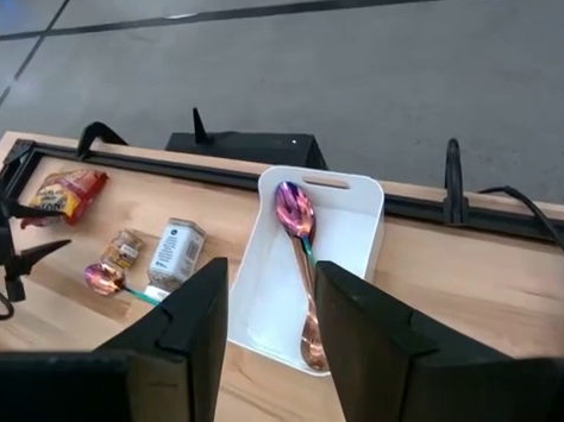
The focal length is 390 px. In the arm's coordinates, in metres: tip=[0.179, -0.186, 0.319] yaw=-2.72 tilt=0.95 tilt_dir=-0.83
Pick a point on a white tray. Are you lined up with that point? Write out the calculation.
White tray: at (267, 296)
Going straight down, the gripper lands at: (384, 387)
Offset right in the picture ≈ -0.114 m
Offset up in the picture ≈ 0.102 m
Picture right, in the arm's axes = (cos(yaw), sin(yaw)) = (cos(-2.72), sin(-2.72)) = (-0.912, -0.409)
Picture up, in the arm's axes = (-sin(yaw), cos(yaw)) = (0.409, -0.912)
Move = offset right · picture right + offset up · picture up = -0.114 · (-0.912, -0.409) + 0.102 · (0.409, -0.912) = (0.146, -0.046) m
Target = tip + move = (0.179, -0.186) + (0.146, -0.046) = (0.325, -0.232) m
Distance to move = √(0.146² + (-0.046)²) = 0.153 m
Lined up (within 0.02 m)? 0.153 ≥ 0.02, so no
